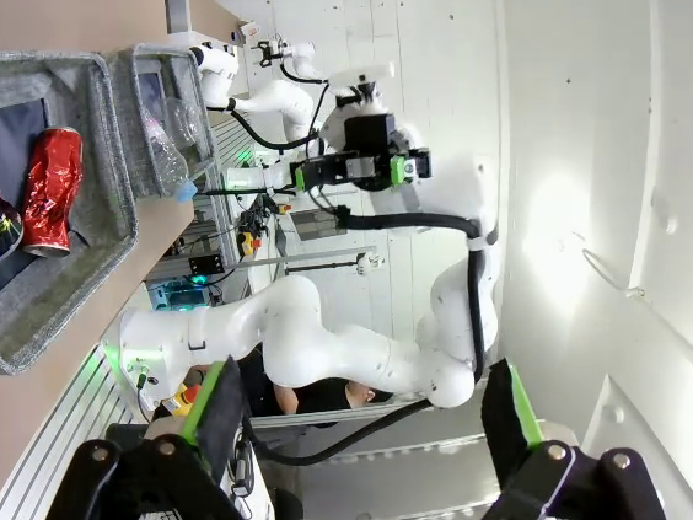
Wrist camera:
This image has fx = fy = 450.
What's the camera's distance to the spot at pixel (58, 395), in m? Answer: 0.386
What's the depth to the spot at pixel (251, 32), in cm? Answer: 252.2
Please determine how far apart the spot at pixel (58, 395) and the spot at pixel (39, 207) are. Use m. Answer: 0.197
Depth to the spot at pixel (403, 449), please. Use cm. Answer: 327.7
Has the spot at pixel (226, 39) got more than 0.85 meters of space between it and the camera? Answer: yes
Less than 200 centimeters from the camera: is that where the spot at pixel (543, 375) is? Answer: no
